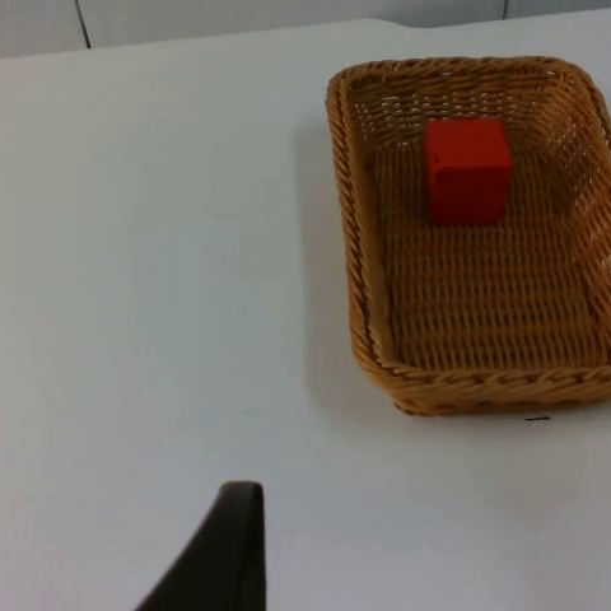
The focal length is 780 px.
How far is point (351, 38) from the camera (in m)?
0.73
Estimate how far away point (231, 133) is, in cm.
64.5
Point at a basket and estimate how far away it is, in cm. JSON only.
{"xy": [553, 306], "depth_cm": 49.7}
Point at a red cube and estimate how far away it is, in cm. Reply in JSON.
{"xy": [467, 162], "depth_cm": 50.6}
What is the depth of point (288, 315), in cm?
51.7
